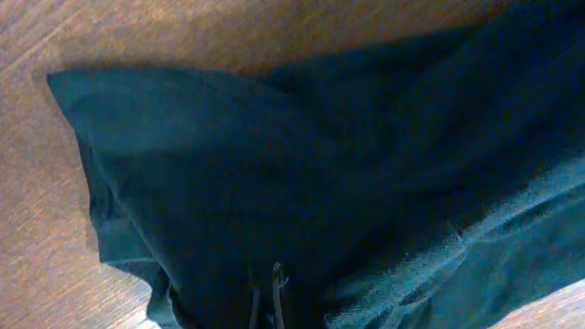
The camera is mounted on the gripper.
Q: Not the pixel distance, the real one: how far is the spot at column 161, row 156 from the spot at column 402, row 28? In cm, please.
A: 12.2cm
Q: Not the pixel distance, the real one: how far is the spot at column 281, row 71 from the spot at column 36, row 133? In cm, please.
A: 12.5cm
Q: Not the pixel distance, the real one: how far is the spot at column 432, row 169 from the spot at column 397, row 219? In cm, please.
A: 2.7cm
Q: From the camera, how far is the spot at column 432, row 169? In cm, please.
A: 16.5cm
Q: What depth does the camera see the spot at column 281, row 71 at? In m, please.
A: 0.159m
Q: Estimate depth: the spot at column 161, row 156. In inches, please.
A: 6.4in
